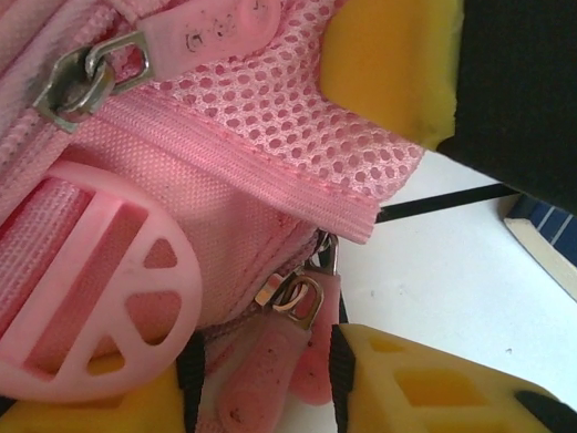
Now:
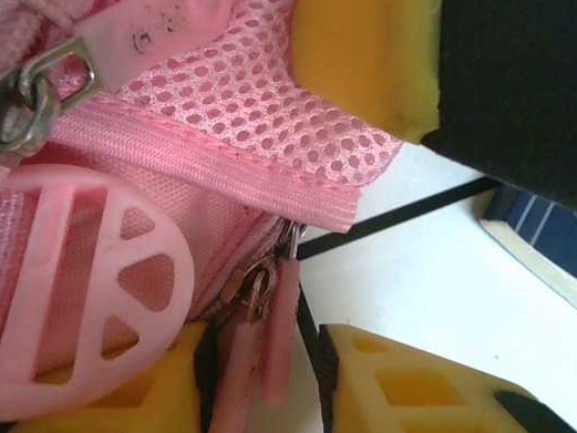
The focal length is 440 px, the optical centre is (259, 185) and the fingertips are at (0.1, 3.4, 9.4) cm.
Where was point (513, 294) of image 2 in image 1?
[530, 292]
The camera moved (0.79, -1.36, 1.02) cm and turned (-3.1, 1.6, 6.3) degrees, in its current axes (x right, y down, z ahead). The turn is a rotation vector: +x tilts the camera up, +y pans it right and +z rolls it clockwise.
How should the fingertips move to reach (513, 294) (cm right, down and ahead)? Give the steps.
Match in image 1: (530, 292)
Lens distortion: small
Corrected for the turn = (530, 292) rotated by (3.1, -1.6, -6.3) degrees = (519, 237)
Shift in y = 237 - 294 = -57 px
Pixels from centre = 237 - 185 = 52 px
Depth = (focal length · move down - pixels from centre · move ahead) / shift = (440 · (-1.36) - 52 · 1.02) / (-57) = (-598.4 - 53.04) / (-57) = -651.44 / (-57) = 11.4 cm
Right of the camera = (x - centre x) · depth / focal length = (513 - 259) · 11.4 / 440 = 6.6 cm
Down from the camera = (y - centre y) · depth / focal length = (294 - 185) · 11.4 / 440 = 2.8 cm
From the fingertips = (right, down, depth) - fingertips = (6.6, 2.8, 11.4) - (0.1, 3.4, 9.4) = (6.5, -0.6, 2.0) cm
Between the fingers? no
